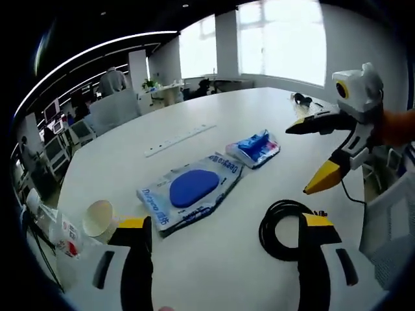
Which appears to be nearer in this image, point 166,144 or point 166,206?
point 166,206

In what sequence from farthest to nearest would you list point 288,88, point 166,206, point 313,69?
point 288,88, point 313,69, point 166,206

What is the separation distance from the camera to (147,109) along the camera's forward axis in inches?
104.75

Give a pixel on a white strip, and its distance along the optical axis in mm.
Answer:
[179, 140], 456 mm

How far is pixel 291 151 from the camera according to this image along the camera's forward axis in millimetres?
369

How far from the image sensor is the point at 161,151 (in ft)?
1.330

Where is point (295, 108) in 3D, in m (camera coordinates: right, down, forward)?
(0.505, -0.344, 0.770)

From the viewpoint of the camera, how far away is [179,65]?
3553mm

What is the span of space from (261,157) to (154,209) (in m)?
0.269

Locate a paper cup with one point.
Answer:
(98,218)

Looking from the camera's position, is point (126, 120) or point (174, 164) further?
point (126, 120)

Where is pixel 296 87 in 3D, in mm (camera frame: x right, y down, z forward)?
(1264, -1185, 1789)

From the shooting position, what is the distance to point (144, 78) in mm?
4105

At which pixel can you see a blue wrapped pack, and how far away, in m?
(254, 147), 0.351 m

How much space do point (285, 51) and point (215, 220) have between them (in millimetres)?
2625

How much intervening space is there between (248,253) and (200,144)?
333mm

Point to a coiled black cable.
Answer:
(283, 228)

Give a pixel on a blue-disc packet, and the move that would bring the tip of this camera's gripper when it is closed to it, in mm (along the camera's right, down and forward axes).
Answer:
(189,189), offset (-56, 8, 133)

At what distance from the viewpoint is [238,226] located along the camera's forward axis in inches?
7.99

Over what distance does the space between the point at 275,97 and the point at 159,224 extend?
1237mm

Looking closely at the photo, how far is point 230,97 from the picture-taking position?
1.018 meters

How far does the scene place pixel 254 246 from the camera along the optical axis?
0.566 ft
